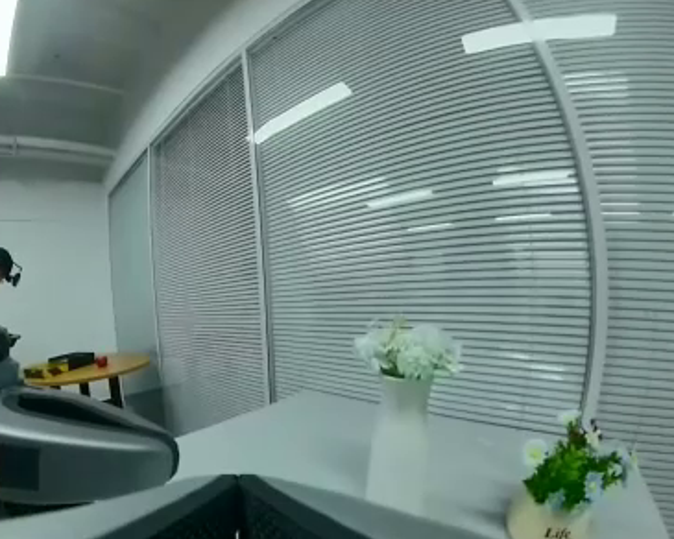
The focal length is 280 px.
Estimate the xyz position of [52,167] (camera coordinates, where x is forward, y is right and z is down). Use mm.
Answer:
(2085, -2979, -1398)

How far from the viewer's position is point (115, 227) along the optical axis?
2298 mm

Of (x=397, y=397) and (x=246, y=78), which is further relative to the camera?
(x=246, y=78)

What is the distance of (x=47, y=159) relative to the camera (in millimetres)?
1871

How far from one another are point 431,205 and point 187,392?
1655 mm

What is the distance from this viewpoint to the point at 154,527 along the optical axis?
0.134ft

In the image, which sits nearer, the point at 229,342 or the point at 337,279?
the point at 337,279

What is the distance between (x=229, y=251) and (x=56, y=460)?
53.14 inches

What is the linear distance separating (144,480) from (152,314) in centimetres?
214.2

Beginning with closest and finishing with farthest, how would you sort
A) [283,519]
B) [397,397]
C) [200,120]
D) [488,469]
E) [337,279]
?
1. [283,519]
2. [397,397]
3. [488,469]
4. [337,279]
5. [200,120]

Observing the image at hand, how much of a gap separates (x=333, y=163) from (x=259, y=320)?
2.327 ft

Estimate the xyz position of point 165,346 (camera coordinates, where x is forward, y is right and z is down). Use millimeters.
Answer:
(1634, -1178, 508)

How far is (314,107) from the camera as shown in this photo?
1.109 metres

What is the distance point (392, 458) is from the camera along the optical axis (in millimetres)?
351

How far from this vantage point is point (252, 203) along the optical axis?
1253 mm

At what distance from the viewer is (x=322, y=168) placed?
1.080 metres

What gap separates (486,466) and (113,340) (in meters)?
3.218

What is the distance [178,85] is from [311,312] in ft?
6.271

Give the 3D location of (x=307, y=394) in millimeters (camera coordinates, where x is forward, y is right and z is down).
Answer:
(987, -93, 465)

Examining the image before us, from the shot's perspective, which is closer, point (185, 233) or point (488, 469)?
point (488, 469)

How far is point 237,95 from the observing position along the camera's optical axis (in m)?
1.364

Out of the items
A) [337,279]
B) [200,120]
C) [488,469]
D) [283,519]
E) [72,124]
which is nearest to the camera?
[283,519]

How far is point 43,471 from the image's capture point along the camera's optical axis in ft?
0.143
